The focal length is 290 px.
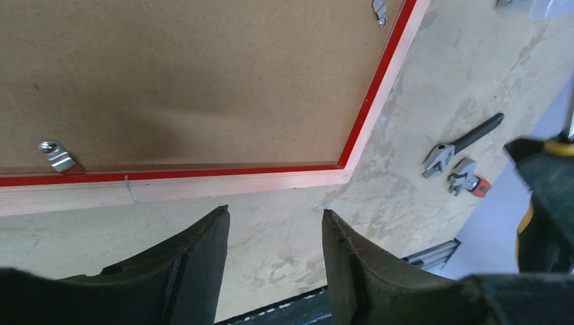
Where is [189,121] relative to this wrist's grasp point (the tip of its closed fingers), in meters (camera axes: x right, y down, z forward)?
(-0.047, -0.048, 0.009)

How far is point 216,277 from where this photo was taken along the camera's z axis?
0.378 feet

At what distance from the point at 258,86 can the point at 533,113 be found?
61.0 cm

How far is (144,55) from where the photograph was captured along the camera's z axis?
0.423 ft

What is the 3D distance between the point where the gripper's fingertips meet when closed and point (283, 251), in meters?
0.16

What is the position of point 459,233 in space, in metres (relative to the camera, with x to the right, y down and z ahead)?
(0.445, 0.180, 0.762)

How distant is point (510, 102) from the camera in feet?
1.47

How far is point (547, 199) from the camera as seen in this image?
0.499ft

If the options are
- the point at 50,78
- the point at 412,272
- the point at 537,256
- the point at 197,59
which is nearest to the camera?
the point at 412,272

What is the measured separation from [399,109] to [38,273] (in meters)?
0.30

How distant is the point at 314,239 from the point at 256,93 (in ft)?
0.65

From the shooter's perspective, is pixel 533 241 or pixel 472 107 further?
pixel 472 107

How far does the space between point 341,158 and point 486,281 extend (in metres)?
0.21

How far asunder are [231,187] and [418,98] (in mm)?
214

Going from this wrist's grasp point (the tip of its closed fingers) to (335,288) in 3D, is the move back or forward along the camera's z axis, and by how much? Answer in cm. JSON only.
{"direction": "back", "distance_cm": 4.8}

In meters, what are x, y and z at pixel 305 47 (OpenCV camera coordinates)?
(0.008, -0.070, 0.174)

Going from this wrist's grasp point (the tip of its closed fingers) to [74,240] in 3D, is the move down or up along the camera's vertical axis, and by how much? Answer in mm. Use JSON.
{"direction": "down", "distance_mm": 19}

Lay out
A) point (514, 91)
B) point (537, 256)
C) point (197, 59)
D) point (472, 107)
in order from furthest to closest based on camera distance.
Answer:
point (514, 91), point (472, 107), point (537, 256), point (197, 59)

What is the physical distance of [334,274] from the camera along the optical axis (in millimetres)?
102

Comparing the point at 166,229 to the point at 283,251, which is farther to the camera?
the point at 283,251

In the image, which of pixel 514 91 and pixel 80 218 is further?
pixel 514 91

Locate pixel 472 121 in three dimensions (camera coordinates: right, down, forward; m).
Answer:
(0.253, -0.061, 0.402)

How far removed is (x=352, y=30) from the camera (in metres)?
0.19

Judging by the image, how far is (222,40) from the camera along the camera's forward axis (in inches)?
5.69

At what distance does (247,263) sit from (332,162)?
12.3 centimetres

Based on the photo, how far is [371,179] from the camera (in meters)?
0.32

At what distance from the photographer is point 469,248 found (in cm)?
74.5
